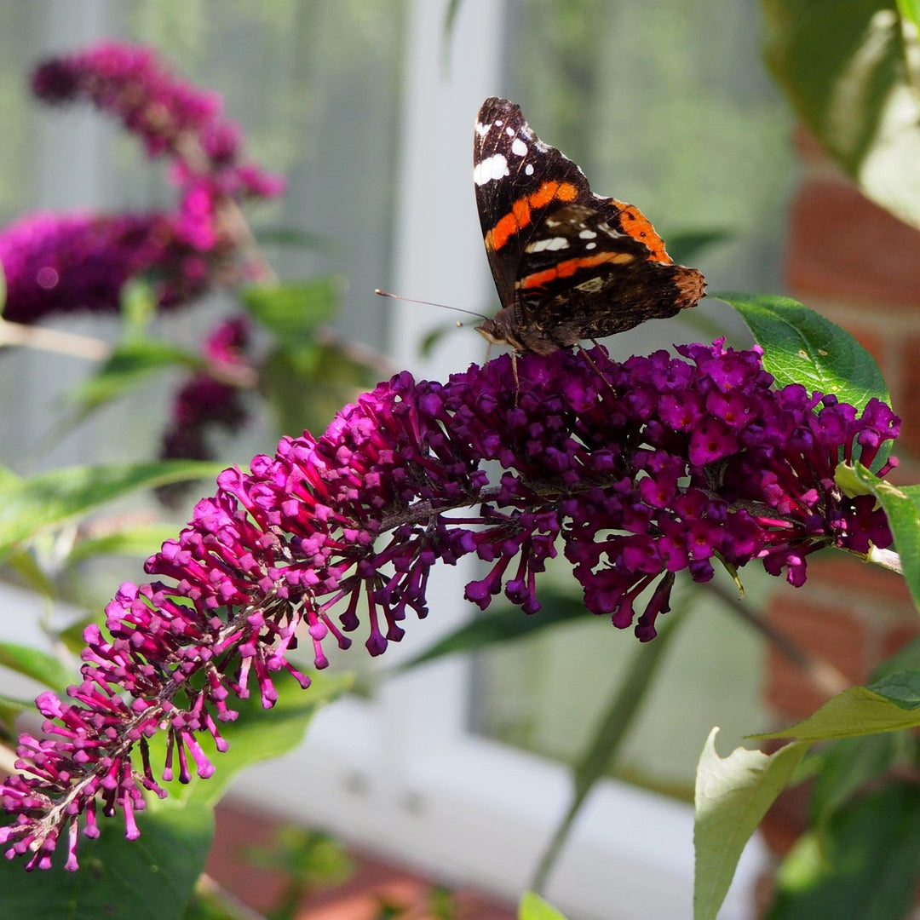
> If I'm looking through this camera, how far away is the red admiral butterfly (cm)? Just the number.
21
